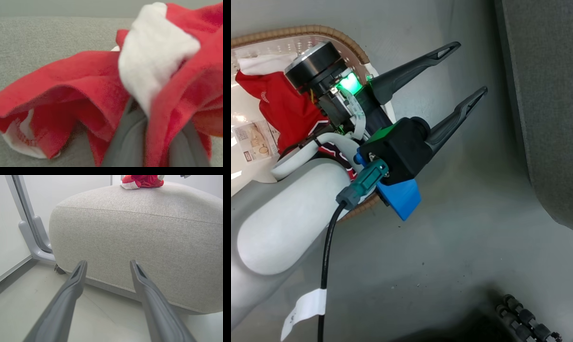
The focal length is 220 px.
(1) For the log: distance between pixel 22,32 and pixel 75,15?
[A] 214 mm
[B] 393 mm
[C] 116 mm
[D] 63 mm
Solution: B
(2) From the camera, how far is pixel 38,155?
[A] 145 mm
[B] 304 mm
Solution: A
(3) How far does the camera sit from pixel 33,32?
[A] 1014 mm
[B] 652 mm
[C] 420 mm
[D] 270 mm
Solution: D
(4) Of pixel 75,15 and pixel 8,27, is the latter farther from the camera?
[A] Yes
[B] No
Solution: B
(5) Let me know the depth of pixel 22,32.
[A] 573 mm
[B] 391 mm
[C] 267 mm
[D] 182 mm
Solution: C
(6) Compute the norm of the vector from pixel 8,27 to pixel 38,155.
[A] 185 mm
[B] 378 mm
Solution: A
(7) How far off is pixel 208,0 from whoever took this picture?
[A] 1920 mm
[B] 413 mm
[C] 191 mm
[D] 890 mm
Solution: D
